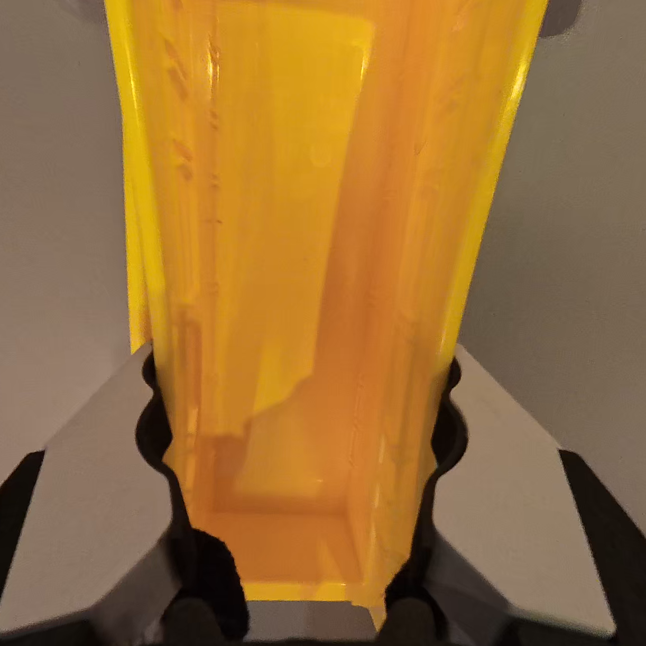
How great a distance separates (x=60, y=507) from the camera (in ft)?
0.227

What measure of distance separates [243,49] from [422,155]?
96 mm

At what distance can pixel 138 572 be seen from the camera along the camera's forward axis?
5.9cm

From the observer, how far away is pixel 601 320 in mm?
325

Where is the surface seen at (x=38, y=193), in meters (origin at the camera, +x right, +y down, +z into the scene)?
(-0.178, -0.076, 0.272)

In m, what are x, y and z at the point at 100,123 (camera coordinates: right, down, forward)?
(-0.135, -0.115, 0.270)

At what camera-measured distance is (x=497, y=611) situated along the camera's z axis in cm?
5.6

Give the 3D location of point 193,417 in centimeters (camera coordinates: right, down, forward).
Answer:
(-5.6, 4.2, 17.4)

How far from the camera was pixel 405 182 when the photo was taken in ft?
0.616

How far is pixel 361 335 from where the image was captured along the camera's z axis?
0.233 metres

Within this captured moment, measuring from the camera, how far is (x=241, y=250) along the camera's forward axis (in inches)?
8.62

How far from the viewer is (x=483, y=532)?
0.221 feet

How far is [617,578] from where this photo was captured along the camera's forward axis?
60mm

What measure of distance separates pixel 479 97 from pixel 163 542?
138 millimetres
